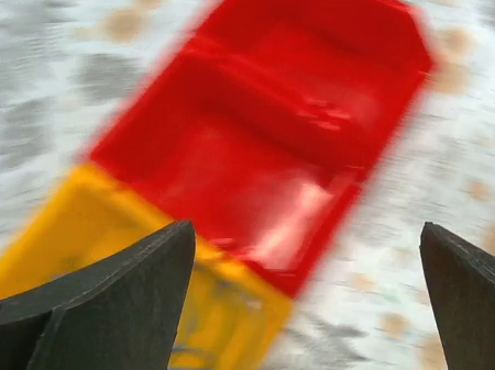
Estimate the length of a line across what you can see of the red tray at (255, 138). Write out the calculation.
True size ≈ 17.0 cm
Opposite edges: (188, 43), (371, 167)
Size in the image = sqrt((371 - 188)^2 + (167 - 43)^2) = 221 px
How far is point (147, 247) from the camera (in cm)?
11.3
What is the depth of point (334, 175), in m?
0.37
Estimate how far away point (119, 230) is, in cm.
35.2
